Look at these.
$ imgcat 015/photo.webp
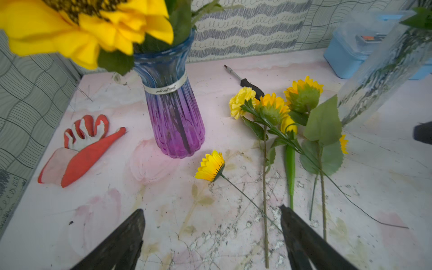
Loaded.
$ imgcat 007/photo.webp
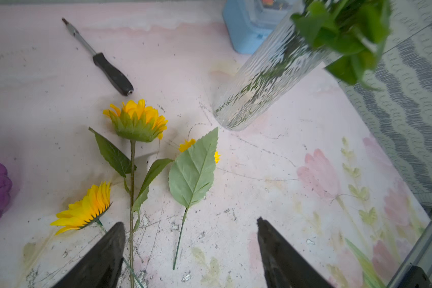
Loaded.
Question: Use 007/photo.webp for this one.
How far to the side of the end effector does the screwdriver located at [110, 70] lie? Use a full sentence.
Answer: I need to move sideways to line up with the screwdriver located at [110, 70], and the move is 13.8 cm to the left.

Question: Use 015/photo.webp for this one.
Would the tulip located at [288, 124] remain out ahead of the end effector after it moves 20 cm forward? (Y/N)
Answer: Y

